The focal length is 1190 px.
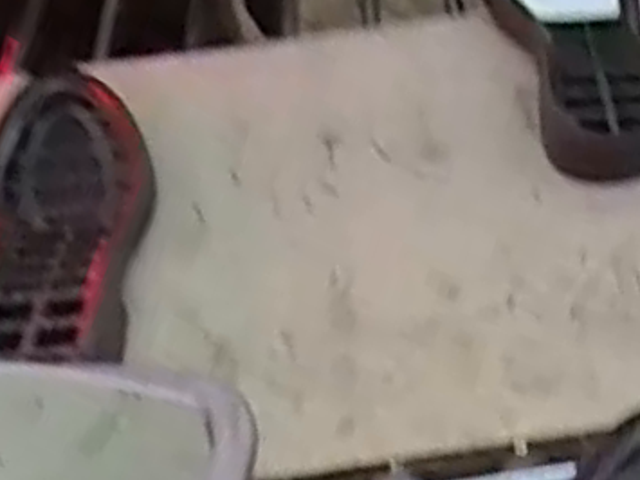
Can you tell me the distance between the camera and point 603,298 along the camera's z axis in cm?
58.8

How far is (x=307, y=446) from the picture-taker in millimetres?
555

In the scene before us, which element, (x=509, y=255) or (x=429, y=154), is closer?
(x=509, y=255)

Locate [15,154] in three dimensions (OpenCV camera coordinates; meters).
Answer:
(-0.169, -0.047, 0.723)

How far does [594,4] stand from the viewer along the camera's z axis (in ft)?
2.362

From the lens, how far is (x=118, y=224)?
680mm

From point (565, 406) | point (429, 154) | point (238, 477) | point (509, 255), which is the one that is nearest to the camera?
point (238, 477)

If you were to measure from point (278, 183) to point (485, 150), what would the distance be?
11.8 cm

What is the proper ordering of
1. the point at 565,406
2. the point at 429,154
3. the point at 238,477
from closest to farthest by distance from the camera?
1. the point at 238,477
2. the point at 565,406
3. the point at 429,154

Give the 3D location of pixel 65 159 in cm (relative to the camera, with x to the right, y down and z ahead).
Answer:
(-14.1, -4.4, 71.7)

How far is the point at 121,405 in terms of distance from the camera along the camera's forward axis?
45.6 centimetres

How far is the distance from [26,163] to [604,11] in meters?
0.350

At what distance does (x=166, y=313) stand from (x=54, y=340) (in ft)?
0.191

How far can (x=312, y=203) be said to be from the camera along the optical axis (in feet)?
2.212

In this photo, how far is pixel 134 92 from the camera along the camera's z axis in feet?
2.473

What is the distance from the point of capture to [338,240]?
650 mm

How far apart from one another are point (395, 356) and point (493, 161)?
0.487 feet

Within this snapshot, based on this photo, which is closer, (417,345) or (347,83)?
(417,345)

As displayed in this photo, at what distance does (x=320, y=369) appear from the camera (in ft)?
1.922

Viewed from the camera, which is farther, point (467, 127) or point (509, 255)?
point (467, 127)

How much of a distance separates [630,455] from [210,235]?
0.285 meters

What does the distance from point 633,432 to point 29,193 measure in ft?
1.240

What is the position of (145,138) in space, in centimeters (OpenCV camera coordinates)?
(-9.8, -5.8, 72.1)
